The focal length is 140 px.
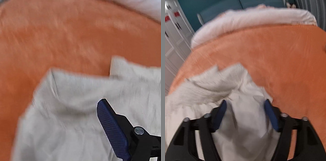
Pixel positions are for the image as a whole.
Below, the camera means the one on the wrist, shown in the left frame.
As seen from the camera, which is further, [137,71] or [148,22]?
[148,22]

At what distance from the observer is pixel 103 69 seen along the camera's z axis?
40.1cm

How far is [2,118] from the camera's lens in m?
0.236

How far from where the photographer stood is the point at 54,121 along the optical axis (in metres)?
0.235

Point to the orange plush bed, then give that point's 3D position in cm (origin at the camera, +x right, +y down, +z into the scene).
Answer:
(24,39), at (-16.8, -12.6, 39.5)

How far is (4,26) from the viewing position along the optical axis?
0.409 meters

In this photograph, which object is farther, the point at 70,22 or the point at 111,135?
the point at 70,22

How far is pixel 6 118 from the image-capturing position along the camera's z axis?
239 mm

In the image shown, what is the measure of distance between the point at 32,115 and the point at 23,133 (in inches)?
1.40

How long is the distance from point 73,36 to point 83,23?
0.111 metres

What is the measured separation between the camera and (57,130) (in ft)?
0.745

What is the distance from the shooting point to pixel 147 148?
0.066 m

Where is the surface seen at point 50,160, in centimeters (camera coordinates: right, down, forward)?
(-3.9, 12.5, 19.1)

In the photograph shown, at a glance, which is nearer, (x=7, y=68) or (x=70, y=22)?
(x=7, y=68)

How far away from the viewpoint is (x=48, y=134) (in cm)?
21.7

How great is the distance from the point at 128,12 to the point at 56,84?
734mm

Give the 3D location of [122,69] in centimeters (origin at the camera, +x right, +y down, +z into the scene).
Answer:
(10.3, -2.4, 33.8)

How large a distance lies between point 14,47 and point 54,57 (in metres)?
0.120
